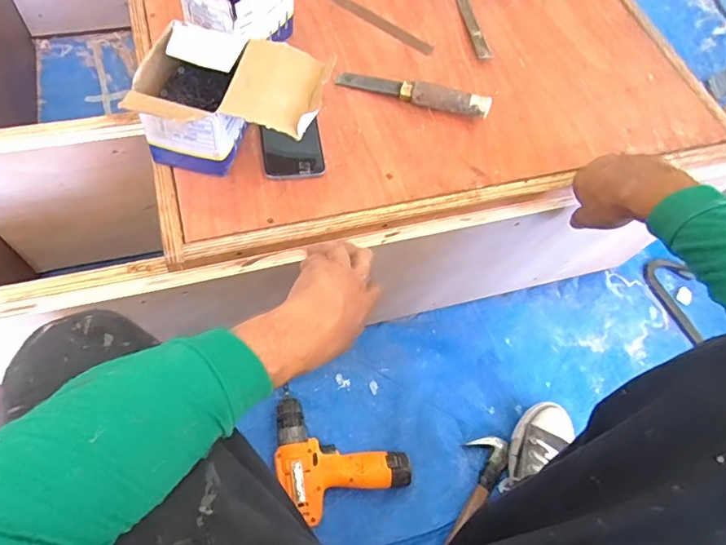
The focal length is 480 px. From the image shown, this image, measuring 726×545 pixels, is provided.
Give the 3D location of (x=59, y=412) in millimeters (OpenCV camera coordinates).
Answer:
(-172, 79, 259)

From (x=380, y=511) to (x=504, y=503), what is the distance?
34.5 centimetres

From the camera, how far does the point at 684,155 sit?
0.683m

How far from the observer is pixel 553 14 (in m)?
0.784

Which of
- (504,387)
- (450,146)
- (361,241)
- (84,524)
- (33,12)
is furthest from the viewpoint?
(33,12)

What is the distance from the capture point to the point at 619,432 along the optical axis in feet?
1.396

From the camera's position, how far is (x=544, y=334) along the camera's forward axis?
89.6 centimetres

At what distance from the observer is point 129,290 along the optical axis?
1.651ft

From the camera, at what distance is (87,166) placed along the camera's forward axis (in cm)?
62.2

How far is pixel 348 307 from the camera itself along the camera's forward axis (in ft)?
1.440

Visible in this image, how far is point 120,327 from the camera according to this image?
0.353 metres

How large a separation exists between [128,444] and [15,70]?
949mm

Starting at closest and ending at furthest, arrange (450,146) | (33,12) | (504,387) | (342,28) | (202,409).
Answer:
(202,409), (450,146), (342,28), (504,387), (33,12)

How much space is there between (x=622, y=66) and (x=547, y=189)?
0.889 ft

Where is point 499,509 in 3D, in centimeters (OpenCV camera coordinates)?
(11.7, 20.5, 43.0)

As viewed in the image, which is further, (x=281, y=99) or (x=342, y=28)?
(x=342, y=28)

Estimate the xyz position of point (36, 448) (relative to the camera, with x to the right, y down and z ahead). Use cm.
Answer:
(-17.2, 9.3, 24.0)

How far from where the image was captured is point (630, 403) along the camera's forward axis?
0.436m

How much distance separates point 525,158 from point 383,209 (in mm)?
208

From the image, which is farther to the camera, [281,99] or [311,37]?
[311,37]

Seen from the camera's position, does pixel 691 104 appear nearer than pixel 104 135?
No

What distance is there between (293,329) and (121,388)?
5.11 inches

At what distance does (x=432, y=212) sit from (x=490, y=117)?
177mm
